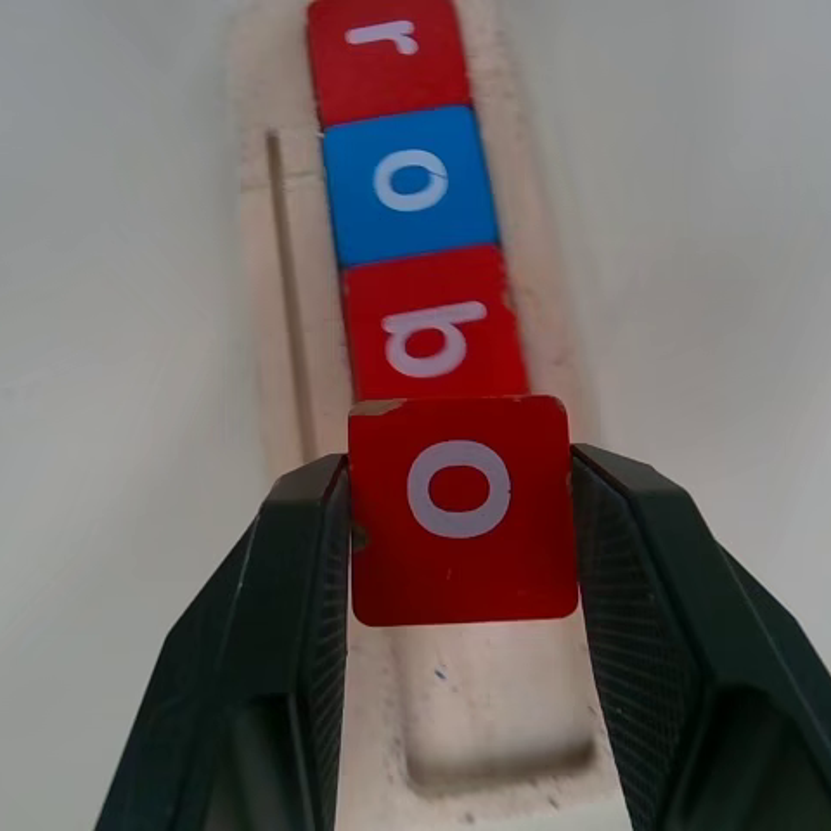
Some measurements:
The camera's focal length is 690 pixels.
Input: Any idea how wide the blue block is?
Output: 3.0 cm
